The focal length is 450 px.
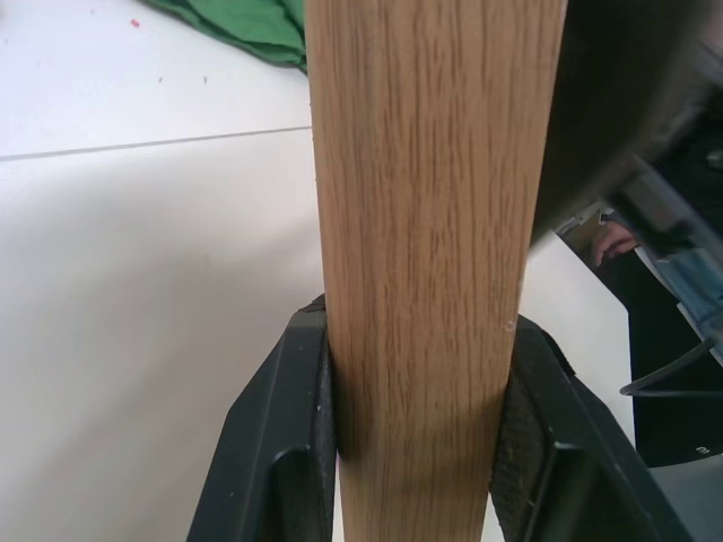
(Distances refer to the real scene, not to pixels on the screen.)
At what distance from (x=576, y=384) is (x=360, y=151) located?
4.8 centimetres

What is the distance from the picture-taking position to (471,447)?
0.076 meters

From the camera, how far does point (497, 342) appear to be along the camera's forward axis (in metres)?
0.069

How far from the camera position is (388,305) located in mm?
66

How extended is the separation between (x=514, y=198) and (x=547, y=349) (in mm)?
28

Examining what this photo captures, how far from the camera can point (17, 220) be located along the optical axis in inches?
7.60

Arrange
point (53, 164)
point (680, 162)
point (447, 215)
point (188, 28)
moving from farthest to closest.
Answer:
point (188, 28)
point (53, 164)
point (680, 162)
point (447, 215)

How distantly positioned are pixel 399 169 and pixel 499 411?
0.043 metres

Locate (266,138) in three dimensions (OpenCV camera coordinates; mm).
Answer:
(-73, -103, 340)

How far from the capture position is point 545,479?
61mm

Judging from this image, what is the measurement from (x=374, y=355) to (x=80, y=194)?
0.214 m

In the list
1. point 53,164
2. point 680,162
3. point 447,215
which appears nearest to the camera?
point 447,215

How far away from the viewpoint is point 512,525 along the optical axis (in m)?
0.067

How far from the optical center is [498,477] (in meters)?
0.077

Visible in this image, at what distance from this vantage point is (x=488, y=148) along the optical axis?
0.062 metres

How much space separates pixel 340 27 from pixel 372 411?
5.8 centimetres

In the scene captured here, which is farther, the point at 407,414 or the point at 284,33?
the point at 284,33

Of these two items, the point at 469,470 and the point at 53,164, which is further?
the point at 53,164

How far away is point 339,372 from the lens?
7.5 cm

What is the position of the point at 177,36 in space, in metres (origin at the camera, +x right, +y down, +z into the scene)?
(-0.145, -0.187, 0.348)

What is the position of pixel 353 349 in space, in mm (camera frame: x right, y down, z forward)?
(-1, 12, 71)

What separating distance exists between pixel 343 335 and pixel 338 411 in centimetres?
1.7

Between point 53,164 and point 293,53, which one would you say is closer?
point 53,164
